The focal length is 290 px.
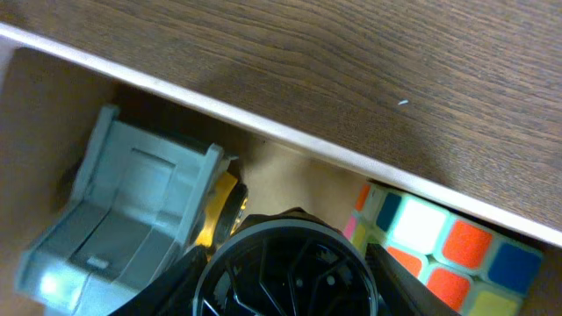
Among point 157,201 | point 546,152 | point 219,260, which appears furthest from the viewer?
point 546,152

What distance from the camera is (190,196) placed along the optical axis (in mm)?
100

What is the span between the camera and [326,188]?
0.536 feet

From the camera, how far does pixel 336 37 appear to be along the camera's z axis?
0.534 feet

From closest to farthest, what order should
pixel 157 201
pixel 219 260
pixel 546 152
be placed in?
pixel 219 260, pixel 157 201, pixel 546 152

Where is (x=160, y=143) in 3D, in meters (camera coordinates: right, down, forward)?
(-0.042, -0.005, 0.102)

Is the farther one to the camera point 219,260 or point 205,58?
point 205,58

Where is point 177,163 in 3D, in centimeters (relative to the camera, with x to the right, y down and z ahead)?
(-3.6, 0.2, 10.1)

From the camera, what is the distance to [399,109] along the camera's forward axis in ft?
0.532

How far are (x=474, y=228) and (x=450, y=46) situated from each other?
0.352 ft

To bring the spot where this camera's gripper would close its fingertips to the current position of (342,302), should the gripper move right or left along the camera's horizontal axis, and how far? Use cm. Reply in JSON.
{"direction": "right", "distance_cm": 1.8}

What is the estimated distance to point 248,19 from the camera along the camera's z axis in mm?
165

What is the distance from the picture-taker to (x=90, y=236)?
9.7 cm

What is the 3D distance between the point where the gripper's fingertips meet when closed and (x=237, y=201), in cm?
4.8

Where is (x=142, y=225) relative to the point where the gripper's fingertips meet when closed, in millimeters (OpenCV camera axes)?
(-49, -10, 7)

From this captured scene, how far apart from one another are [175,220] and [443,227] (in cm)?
9.8

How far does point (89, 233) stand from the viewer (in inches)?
3.84

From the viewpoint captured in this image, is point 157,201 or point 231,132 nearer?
point 157,201

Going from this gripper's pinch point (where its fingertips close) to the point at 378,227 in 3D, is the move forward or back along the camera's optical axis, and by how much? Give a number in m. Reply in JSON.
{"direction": "forward", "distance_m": 0.022}

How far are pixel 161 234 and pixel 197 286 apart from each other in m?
0.029

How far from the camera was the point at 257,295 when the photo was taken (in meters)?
0.077

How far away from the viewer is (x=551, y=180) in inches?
6.26

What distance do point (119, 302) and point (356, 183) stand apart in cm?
12.3

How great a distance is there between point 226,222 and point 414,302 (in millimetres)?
88

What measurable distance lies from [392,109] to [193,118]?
0.379ft

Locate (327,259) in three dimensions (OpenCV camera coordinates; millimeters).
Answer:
(14, 29, 80)

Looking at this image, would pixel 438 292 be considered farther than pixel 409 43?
No
